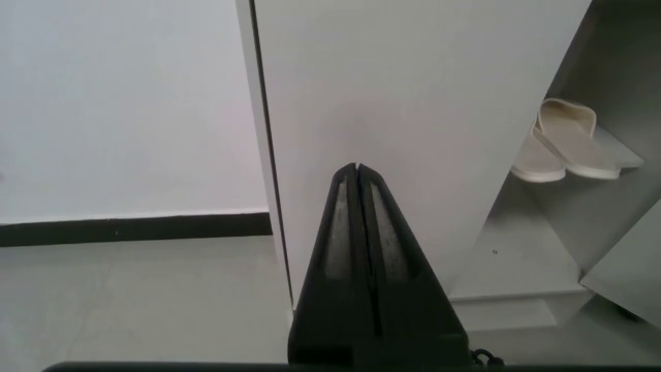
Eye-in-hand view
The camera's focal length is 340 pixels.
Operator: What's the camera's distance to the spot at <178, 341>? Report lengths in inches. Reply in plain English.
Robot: I'd say 24 inches.
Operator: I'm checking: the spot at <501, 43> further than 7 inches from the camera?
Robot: Yep
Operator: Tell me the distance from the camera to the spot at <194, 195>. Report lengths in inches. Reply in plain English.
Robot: Depth: 27 inches.
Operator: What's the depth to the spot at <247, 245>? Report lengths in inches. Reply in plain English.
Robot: Around 30 inches.
